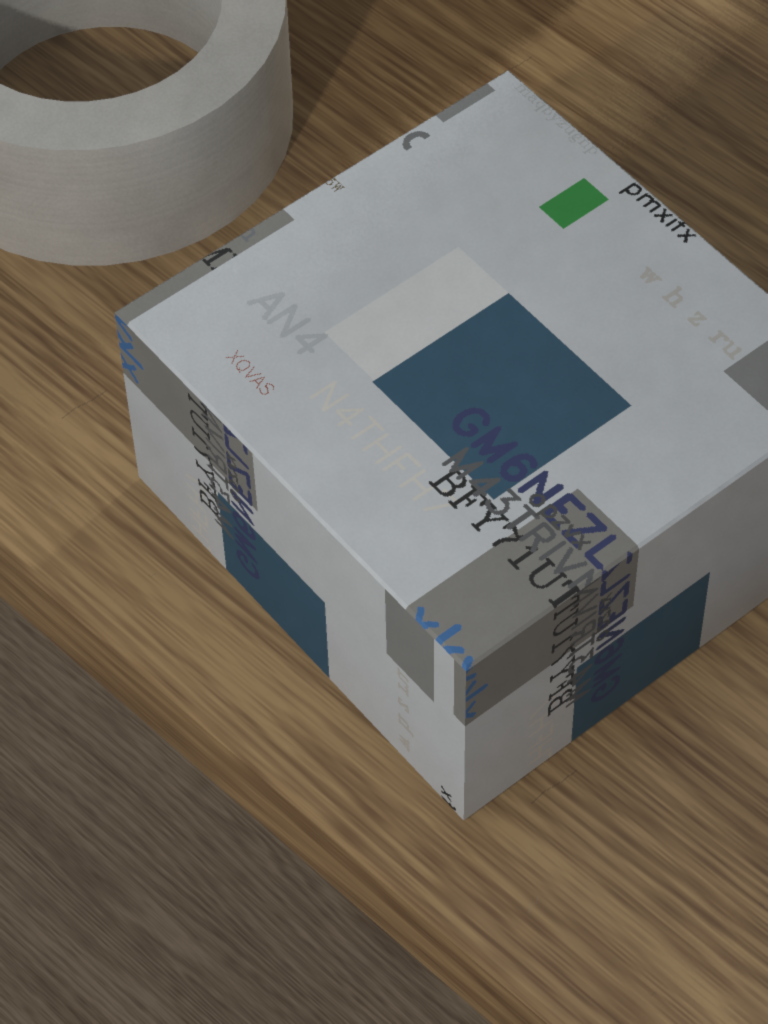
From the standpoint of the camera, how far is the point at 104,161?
76.4 cm

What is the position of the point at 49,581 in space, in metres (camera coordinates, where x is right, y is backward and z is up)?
(-0.087, -0.737, -0.018)

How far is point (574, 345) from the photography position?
2.260 ft

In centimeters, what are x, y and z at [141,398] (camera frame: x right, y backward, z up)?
(-6.2, -71.7, 2.9)

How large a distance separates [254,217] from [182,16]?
0.073 metres

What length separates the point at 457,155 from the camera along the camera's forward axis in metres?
0.725

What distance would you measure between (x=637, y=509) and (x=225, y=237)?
0.634ft

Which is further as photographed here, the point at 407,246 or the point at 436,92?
the point at 436,92

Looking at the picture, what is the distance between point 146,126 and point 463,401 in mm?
142

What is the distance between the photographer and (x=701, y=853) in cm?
68.8

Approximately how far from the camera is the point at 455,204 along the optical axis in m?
0.716

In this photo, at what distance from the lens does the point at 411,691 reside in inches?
26.51

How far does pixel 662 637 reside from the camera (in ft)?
2.298

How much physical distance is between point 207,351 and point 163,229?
11.1 centimetres

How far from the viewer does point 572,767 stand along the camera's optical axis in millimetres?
703

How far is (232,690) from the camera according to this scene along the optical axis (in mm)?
717

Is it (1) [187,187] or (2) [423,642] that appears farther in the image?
(1) [187,187]

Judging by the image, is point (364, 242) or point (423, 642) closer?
point (423, 642)

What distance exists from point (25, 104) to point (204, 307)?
10.8 cm

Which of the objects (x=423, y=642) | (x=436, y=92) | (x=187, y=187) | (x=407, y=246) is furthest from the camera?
(x=436, y=92)

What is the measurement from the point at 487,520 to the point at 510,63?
8.93 inches

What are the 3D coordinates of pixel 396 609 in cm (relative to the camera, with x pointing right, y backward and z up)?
(0.3, -65.1, -2.2)

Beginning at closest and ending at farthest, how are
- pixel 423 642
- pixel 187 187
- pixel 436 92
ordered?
pixel 423 642, pixel 187 187, pixel 436 92
